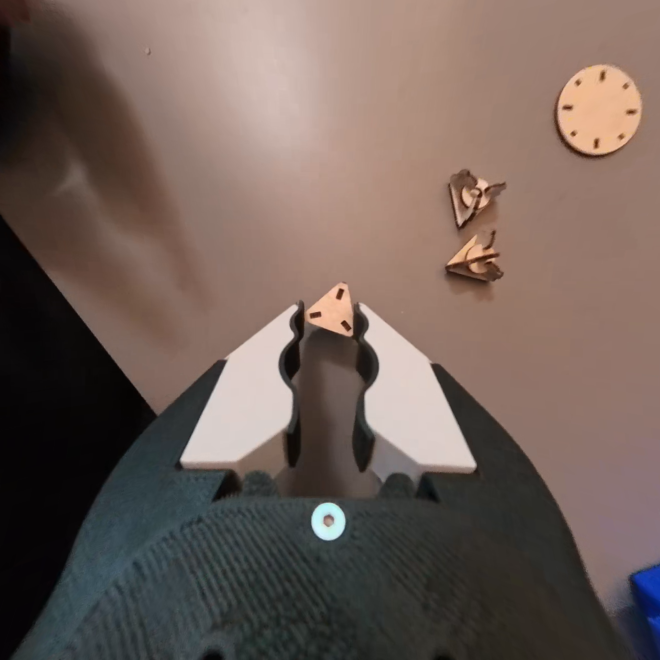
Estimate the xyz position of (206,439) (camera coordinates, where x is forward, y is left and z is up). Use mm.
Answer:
(68, 30, -27)

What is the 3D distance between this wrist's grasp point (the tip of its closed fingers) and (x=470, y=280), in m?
0.10

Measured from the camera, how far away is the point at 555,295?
0.594 feet

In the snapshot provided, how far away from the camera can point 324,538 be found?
0.160ft

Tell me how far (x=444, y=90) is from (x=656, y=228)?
0.16 metres

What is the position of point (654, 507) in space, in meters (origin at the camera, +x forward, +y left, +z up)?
(0.188, -0.221, -0.120)

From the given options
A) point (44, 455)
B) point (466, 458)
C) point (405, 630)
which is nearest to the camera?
point (405, 630)

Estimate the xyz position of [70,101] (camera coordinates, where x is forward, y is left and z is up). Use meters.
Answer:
(0.167, 0.156, 0.137)

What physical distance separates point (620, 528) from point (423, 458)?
23.9cm

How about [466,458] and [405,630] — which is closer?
[405,630]

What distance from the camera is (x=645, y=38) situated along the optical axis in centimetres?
17.4

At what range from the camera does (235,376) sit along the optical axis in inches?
3.42

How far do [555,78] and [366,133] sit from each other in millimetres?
124

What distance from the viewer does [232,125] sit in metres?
0.17

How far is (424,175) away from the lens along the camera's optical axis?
6.91 inches

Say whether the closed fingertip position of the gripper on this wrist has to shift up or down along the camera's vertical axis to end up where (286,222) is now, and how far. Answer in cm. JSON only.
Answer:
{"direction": "up", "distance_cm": 5.3}

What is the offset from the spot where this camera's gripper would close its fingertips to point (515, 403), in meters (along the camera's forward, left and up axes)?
(0.031, -0.123, -0.063)

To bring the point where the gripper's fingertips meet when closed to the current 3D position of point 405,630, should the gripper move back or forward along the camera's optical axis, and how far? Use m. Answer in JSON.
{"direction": "back", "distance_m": 0.114}

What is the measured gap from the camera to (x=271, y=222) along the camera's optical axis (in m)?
0.17

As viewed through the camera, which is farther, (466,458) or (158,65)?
(158,65)

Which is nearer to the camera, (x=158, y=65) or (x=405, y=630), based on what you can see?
(x=405, y=630)

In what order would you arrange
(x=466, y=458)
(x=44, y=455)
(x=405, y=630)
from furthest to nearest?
(x=44, y=455)
(x=466, y=458)
(x=405, y=630)

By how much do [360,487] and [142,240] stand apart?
21.0 cm

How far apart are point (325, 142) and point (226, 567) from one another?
0.662 ft

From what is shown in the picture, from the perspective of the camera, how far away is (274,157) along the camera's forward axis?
0.17 m

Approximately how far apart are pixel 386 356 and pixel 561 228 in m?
0.17

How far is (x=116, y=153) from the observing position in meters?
0.17
